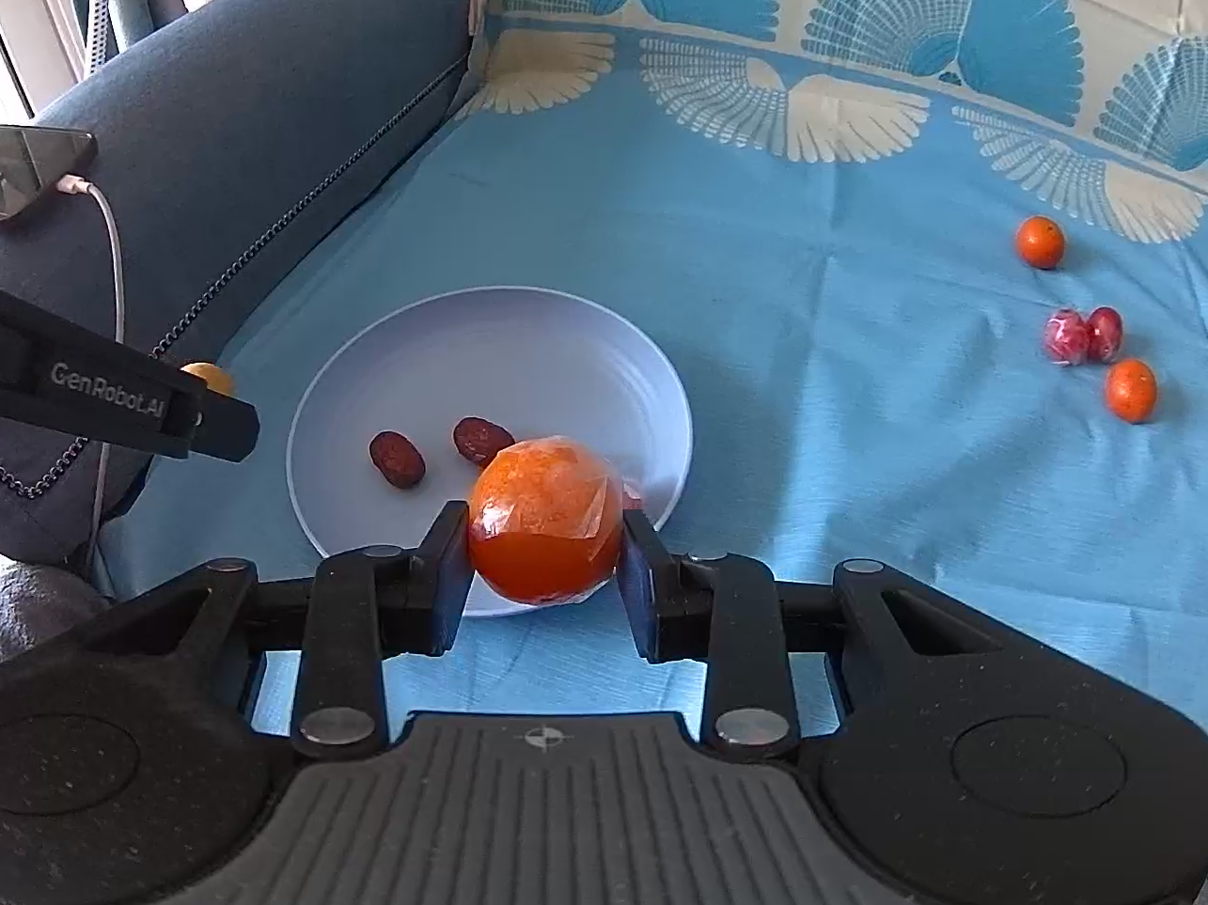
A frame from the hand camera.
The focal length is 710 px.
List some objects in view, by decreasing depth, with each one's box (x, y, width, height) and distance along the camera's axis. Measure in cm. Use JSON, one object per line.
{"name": "small orange tangerine", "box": [1015, 216, 51, 54], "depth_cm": 39.5}
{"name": "white round plate", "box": [287, 287, 405, 269], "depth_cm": 38.3}
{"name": "red grape", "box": [1043, 308, 48, 58], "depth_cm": 34.2}
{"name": "red grape", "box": [1087, 306, 36, 57], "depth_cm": 33.9}
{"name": "brown date fruit", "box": [452, 416, 64, 52], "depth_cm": 33.9}
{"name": "brown date fruit", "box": [369, 431, 57, 59], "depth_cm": 33.4}
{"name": "small orange tangerine", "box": [1106, 358, 52, 66], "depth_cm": 30.8}

